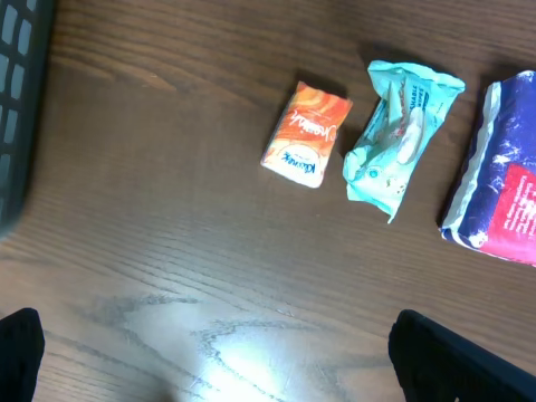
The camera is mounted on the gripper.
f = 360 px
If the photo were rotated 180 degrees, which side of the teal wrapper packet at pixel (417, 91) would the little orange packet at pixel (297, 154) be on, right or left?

right

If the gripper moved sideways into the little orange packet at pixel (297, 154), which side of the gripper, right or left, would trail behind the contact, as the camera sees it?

left

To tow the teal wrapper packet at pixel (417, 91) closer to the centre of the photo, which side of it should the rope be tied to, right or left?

left

